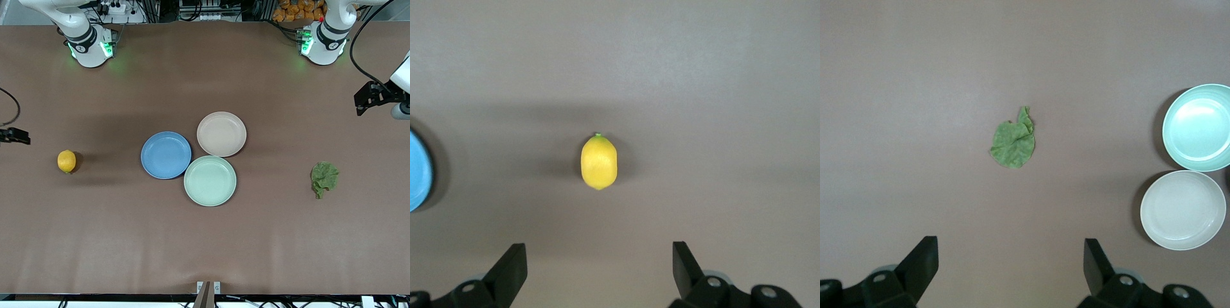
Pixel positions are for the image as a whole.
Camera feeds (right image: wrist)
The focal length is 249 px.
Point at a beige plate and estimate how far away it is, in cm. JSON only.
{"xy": [1184, 210], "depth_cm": 60.2}
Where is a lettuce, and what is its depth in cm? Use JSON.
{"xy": [1014, 144], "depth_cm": 60.5}
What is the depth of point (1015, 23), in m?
0.574
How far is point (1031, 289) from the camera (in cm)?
65.5
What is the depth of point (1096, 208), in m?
0.619
